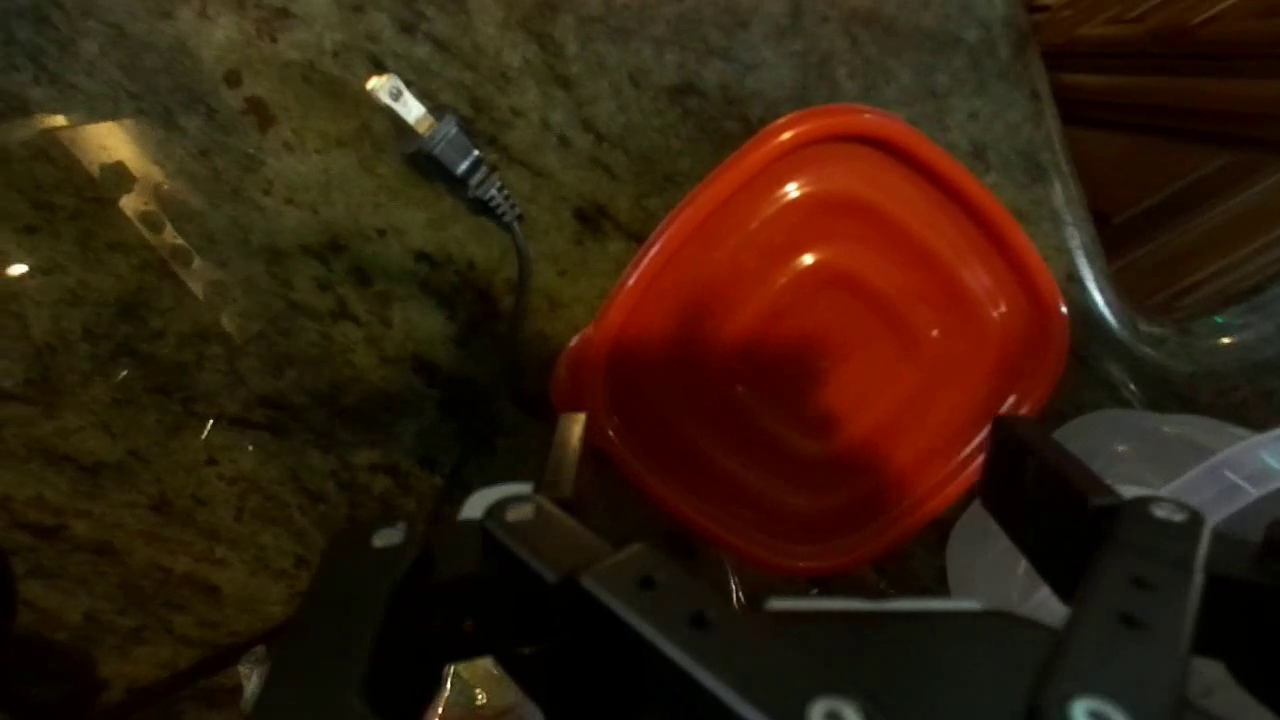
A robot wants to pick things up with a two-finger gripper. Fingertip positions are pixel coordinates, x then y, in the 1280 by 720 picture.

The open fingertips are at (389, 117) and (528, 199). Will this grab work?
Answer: No

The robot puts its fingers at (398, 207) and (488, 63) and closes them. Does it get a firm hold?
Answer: Yes

